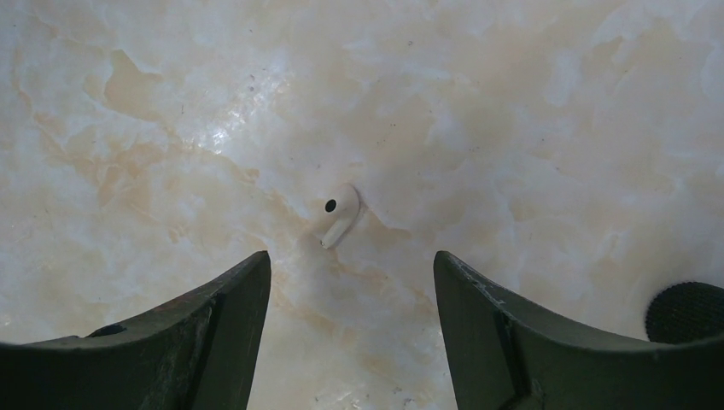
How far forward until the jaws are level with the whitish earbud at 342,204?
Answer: about 3.7 centimetres
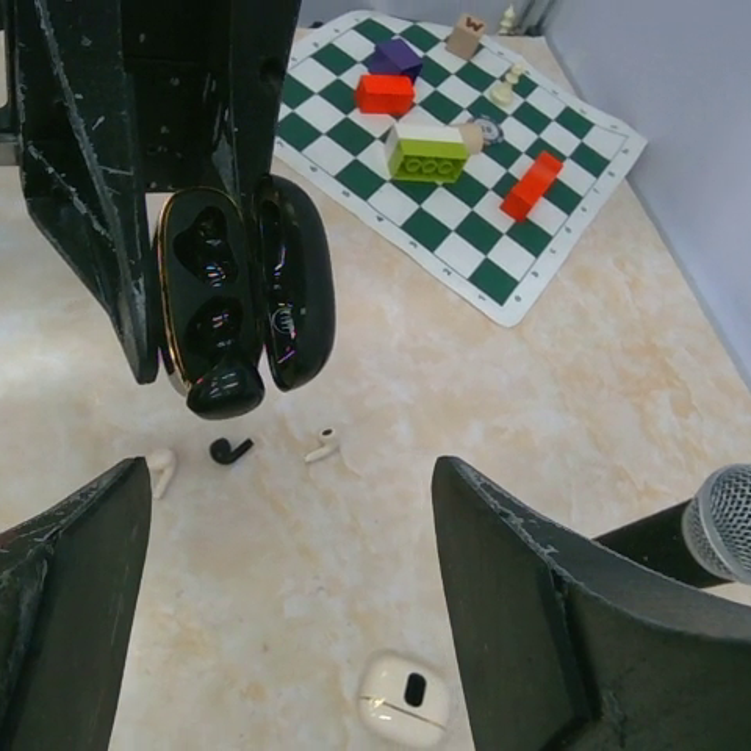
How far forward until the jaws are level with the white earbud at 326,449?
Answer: about 18.9 centimetres
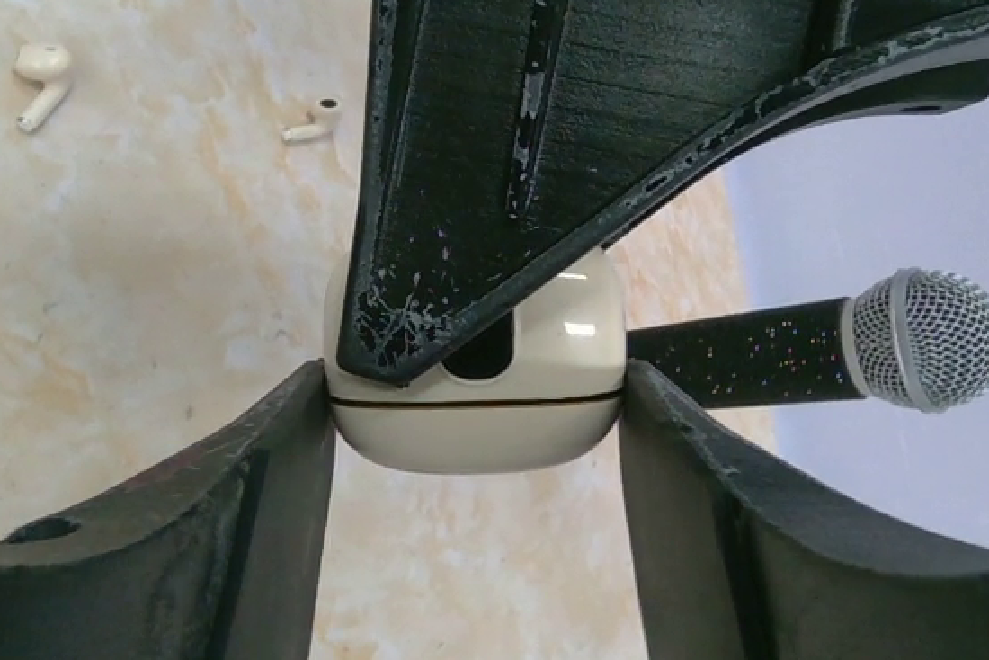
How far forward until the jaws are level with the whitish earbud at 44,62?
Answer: about 15.0 centimetres
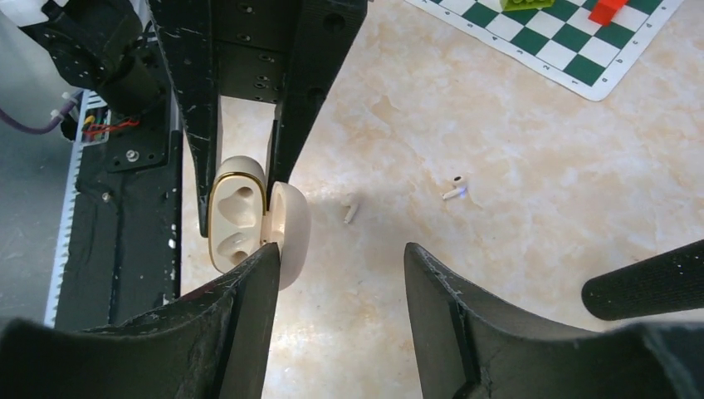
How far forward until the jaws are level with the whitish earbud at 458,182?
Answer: about 17.0 centimetres
